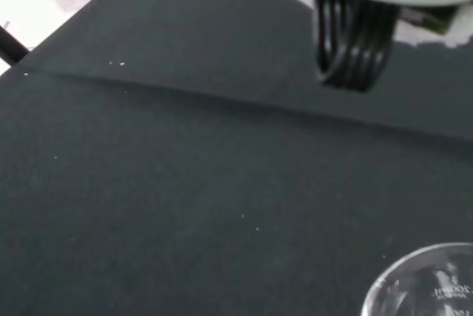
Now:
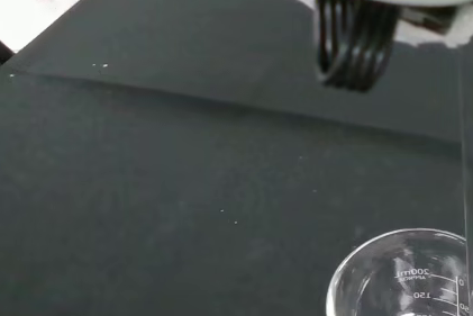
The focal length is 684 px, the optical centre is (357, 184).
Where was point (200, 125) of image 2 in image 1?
[219, 125]
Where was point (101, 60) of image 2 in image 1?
[117, 58]
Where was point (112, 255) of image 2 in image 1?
[128, 262]
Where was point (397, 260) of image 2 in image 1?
[435, 276]
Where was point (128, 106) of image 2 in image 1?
[145, 105]
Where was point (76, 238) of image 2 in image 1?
[91, 244]
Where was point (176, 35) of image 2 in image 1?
[195, 31]
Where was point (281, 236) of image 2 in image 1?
[304, 244]
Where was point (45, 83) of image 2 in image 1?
[60, 81]
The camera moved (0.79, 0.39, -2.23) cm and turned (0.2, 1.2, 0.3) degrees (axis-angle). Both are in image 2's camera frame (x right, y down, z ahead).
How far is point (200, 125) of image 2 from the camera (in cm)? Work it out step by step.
In image 1: (219, 125)
Lens distortion: small
With the camera's turn undone = (219, 125) rotated by (-0.2, -1.2, -0.3) degrees = (204, 128)
Shift in x = 204 - 200 = 4 px, too small to triangulate
Depth by eye ≈ 49.1 cm
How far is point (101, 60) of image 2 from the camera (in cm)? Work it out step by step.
In image 1: (117, 58)
Lens distortion: small
With the camera's turn undone = (117, 58) rotated by (-0.2, -1.2, -0.3) degrees = (100, 61)
Shift in x = 100 - 101 = -1 px, too small to triangulate
Depth by eye ≈ 56.5 cm
